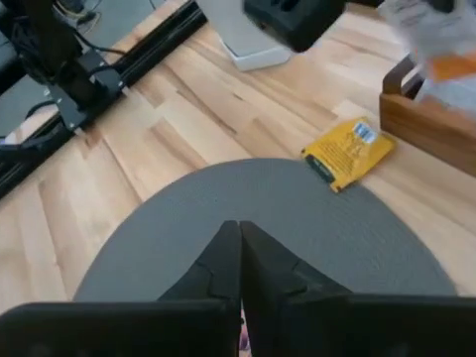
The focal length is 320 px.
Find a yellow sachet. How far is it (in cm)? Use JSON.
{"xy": [348, 150], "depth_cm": 31.1}
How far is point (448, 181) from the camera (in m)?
0.266
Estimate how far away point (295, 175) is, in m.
0.331
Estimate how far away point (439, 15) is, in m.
0.209
